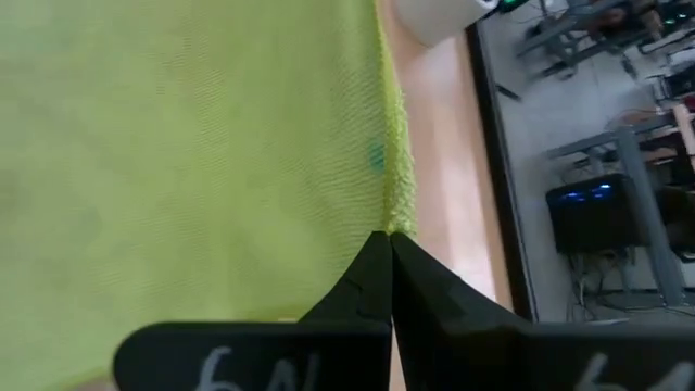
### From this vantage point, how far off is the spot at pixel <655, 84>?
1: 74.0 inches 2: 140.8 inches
2

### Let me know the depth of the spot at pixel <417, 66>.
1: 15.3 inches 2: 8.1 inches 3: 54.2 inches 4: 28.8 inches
1

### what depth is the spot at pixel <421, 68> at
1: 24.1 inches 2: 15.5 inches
2

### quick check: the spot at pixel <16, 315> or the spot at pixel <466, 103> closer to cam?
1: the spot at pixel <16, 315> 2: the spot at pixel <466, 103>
1

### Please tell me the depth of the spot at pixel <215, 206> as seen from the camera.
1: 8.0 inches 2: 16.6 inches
1

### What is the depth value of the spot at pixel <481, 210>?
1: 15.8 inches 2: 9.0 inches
1

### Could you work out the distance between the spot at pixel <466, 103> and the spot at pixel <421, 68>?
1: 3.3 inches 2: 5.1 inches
1

